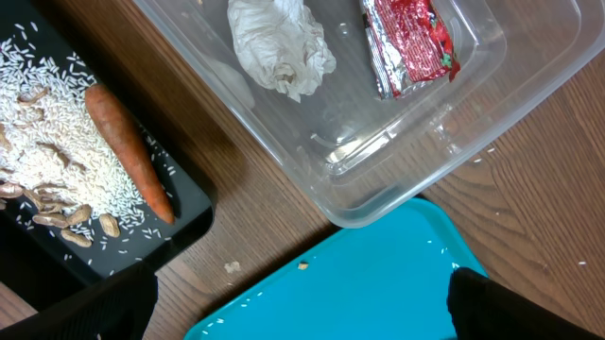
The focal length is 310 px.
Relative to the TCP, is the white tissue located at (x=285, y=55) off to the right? no
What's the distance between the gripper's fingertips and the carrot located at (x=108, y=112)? about 21.5 centimeters
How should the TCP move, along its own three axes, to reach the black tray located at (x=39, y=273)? 24.0 centimeters to the left, 13.2 centimeters down, 13.5 centimeters forward
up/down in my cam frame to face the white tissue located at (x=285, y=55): up
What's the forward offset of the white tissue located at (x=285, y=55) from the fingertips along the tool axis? about 15.3 centimeters
